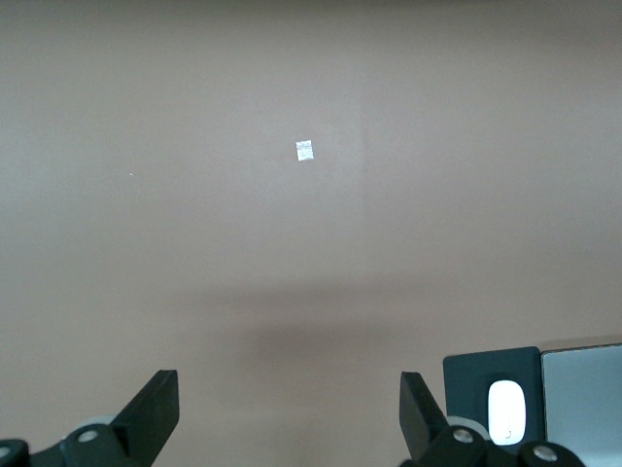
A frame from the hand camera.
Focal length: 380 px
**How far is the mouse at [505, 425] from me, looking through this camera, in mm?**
616 mm

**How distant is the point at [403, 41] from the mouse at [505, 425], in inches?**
25.1 in

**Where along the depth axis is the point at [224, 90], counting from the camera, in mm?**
584 mm

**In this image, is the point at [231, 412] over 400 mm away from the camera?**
yes

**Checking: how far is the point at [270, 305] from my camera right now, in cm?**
61.6 cm

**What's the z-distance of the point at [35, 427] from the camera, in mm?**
638 mm

